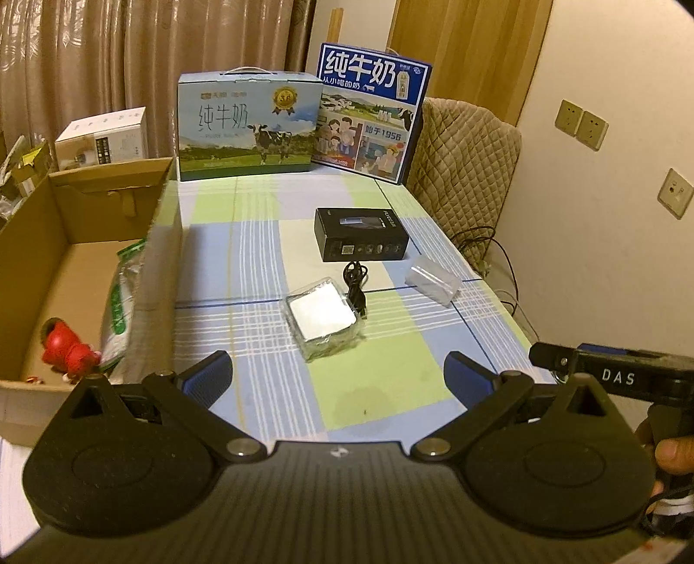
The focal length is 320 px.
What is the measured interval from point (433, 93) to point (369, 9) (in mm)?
293

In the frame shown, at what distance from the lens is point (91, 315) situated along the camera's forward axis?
0.31 m

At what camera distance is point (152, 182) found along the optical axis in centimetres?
37.2

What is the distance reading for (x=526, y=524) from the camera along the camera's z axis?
1.34 inches

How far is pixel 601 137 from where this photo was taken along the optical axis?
0.58m

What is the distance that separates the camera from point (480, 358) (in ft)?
1.22

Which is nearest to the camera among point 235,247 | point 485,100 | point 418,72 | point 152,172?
point 152,172

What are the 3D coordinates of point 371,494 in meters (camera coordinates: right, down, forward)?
(0.006, 0.038, 0.047)

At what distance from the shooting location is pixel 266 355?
0.33 meters

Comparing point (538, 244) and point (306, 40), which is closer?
point (538, 244)

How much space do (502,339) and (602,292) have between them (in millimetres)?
539

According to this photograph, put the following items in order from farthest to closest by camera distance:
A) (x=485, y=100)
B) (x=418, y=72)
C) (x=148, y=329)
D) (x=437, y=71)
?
(x=485, y=100)
(x=437, y=71)
(x=418, y=72)
(x=148, y=329)

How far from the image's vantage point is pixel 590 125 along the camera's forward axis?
1.968 ft

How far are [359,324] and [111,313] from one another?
0.894 ft

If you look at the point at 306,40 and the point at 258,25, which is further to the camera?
the point at 306,40

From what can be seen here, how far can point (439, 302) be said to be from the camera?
43.4 centimetres

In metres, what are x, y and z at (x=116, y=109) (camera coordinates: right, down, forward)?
(-0.992, -0.739, 1.052)

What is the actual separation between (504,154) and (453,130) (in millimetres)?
224

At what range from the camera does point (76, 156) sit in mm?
415

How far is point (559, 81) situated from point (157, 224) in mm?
1028

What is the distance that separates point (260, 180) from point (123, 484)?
622 mm

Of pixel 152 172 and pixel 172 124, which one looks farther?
pixel 172 124

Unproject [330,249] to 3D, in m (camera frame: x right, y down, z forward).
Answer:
(-0.012, -0.036, 0.447)
